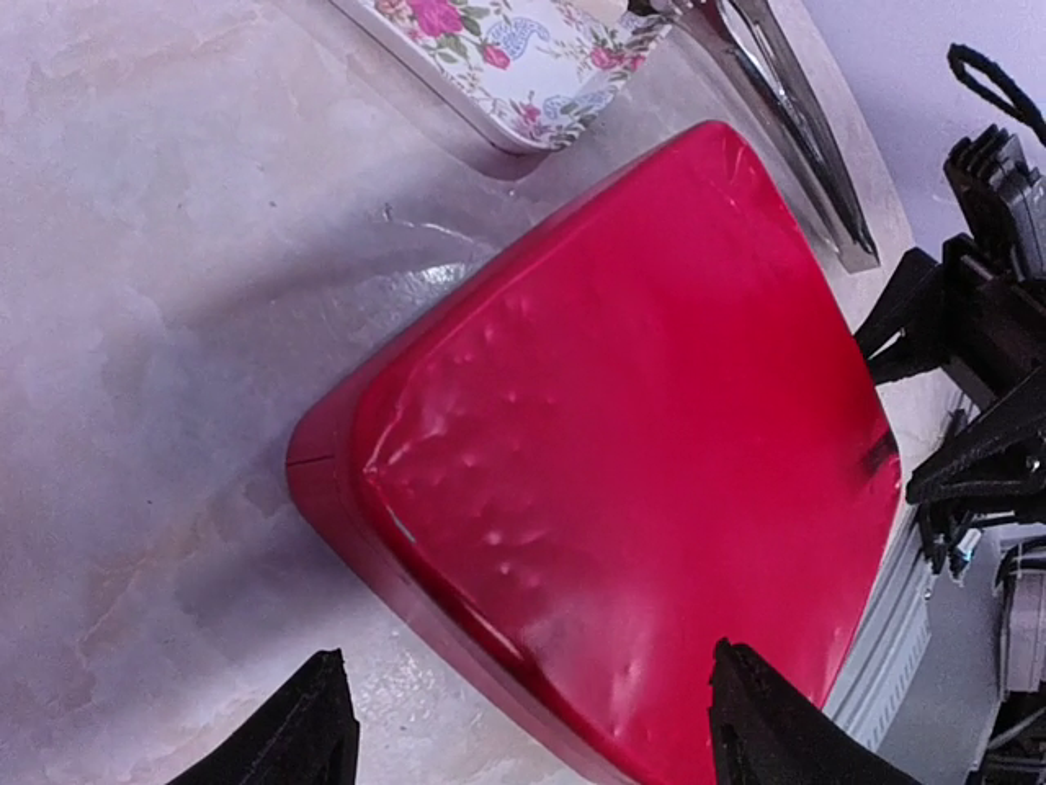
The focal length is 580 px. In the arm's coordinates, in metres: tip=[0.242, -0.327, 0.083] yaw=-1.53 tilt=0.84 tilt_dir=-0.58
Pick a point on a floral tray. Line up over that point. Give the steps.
Floral tray: pixel (528, 69)
Where the gripper would land: (499, 666)
Gap right in the picture ≈ 0.048 m
Gap up in the picture ≈ 0.204 m
Picture right, in the arm's axes = (cos(yaw), sin(yaw)) = (cos(-1.53), sin(-1.53)) = (0.041, -0.999)
Picture up, in the arm's axes = (-sin(yaw), cos(yaw)) = (0.999, 0.041)
Move = gap right × picture right + gap up × picture up = 0.048 × (0.041, -0.999) + 0.204 × (0.999, 0.041) = (0.206, -0.040) m
Target = tip + move = (0.242, -0.327) + (0.206, -0.040) = (0.448, -0.367) m
Length of the move = √(0.206² + (-0.040)²) = 0.210 m
Already lined up (within 0.02 m)? 0.210 ≥ 0.02, so no
